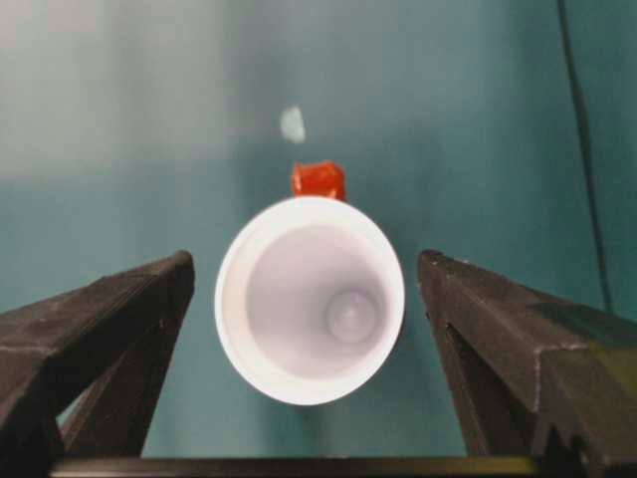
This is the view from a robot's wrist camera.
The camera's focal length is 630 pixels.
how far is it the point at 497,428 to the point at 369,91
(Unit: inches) About 10.6 inches.
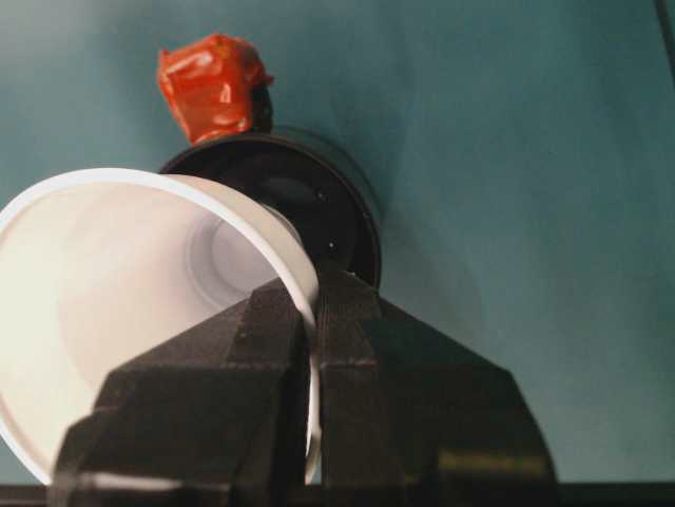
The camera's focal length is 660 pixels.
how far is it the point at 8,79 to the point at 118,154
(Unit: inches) About 1.9 inches.
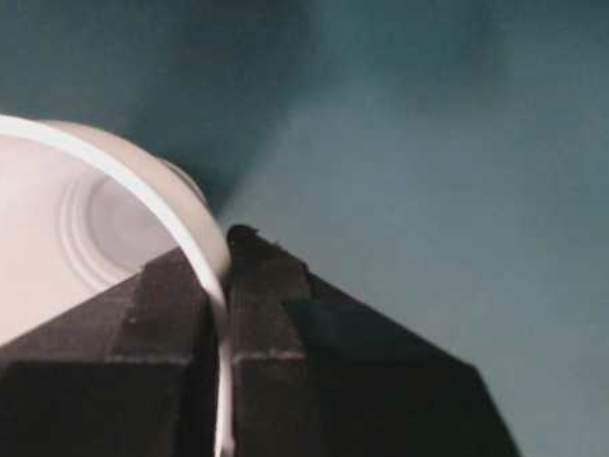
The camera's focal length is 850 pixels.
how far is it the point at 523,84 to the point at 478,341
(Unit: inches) About 2.5 inches.
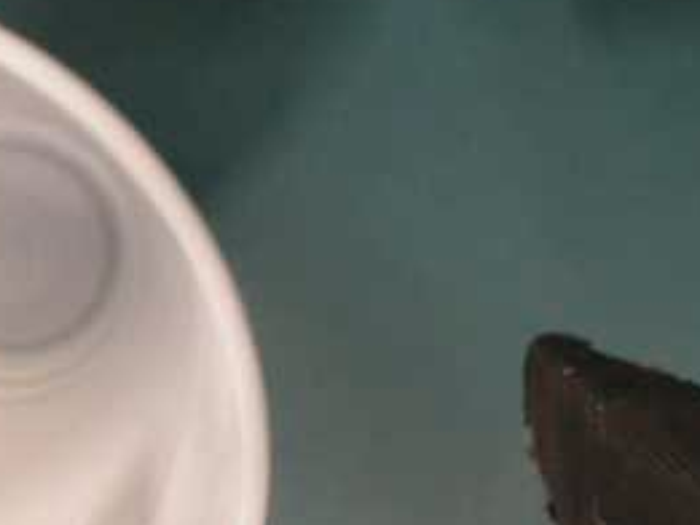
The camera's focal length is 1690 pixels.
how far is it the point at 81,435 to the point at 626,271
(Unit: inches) About 2.8 inches.
